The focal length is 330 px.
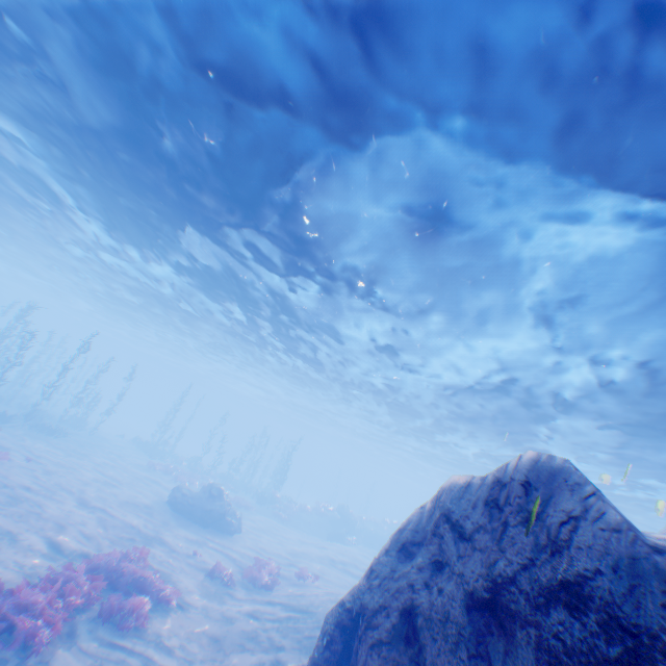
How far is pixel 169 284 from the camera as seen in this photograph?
24.0 metres

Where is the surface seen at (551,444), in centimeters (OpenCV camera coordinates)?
(1382, 709, 2111)

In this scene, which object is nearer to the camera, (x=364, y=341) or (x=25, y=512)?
(x=25, y=512)

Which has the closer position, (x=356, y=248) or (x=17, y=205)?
(x=356, y=248)

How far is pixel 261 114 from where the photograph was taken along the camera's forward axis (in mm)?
8586

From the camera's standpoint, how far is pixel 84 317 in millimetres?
61719

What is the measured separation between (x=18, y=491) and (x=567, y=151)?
21.5 metres

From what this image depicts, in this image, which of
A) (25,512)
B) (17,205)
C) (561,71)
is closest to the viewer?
(561,71)

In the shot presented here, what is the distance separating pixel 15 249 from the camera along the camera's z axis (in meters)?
34.4

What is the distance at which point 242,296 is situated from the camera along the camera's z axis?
793 inches

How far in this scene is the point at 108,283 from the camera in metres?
31.1

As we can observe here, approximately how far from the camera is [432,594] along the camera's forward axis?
4648 mm

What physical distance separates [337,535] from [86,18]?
3831 cm

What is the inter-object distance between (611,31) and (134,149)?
13422 mm

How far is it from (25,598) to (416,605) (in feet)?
29.1

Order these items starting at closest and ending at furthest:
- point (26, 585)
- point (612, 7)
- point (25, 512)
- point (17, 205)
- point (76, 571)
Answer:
point (612, 7) < point (26, 585) < point (76, 571) < point (25, 512) < point (17, 205)

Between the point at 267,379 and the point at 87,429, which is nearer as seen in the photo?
the point at 87,429

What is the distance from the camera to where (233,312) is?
23.7 metres

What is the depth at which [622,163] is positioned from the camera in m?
6.33

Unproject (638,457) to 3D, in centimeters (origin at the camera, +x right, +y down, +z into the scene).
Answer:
(1604, 653, 1748)

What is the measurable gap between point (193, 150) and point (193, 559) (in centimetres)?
1672

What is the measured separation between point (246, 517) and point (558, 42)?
31.3m

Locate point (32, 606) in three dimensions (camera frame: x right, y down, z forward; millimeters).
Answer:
(-6927, 6303, 7684)
